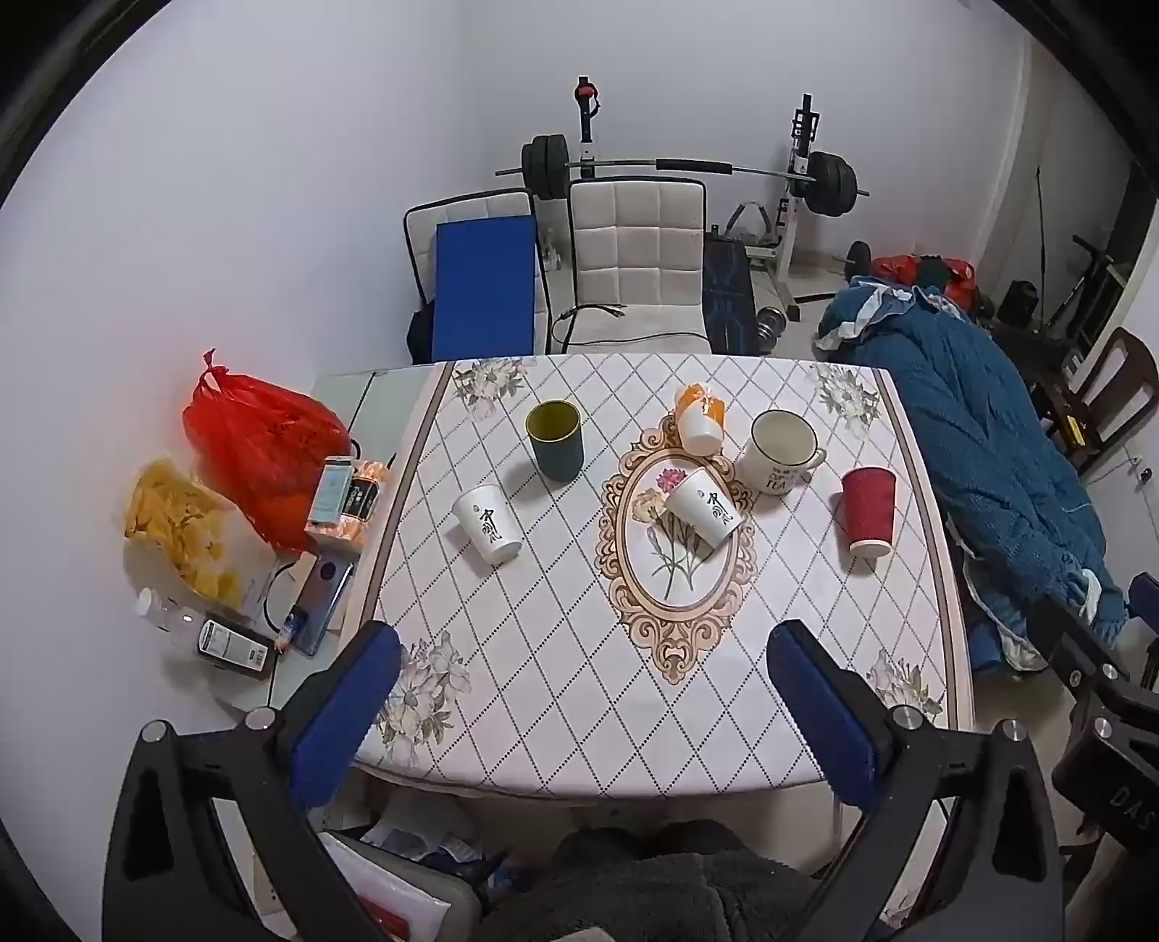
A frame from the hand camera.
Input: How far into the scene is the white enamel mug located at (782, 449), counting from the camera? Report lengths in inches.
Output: I'd estimate 20.9 inches.
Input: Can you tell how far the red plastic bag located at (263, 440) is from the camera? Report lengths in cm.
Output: Its depth is about 53.1 centimetres.
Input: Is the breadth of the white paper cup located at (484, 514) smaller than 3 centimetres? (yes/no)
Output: no
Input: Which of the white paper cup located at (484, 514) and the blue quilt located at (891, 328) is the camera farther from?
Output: I think the blue quilt.
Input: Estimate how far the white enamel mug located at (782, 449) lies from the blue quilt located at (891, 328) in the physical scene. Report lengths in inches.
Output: roughly 53.2 inches
